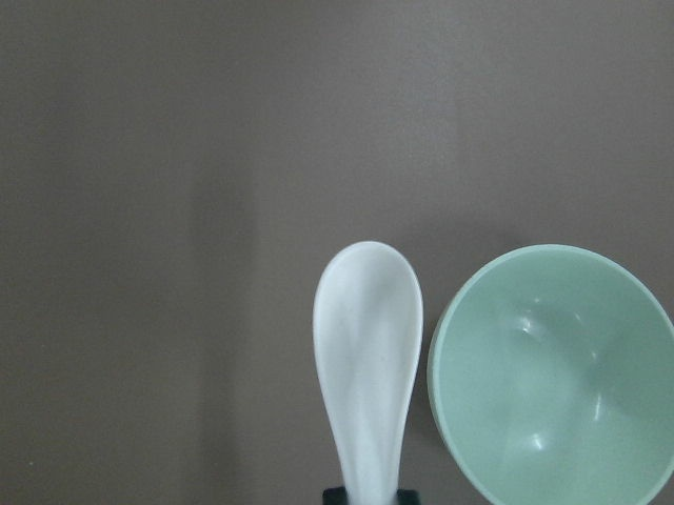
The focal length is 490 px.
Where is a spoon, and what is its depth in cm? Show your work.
Pixel: (369, 315)
Edge pixels: (318, 373), (415, 373)
Size in pixels = 415 - 318 = 97 px
True size ≈ 3.4 cm
Depth = focal length × true size / size in pixels = 490 × 3.4 / 97 = 17.2 cm
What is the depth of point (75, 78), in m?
0.29
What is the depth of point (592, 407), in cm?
27.5
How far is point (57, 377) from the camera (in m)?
0.25
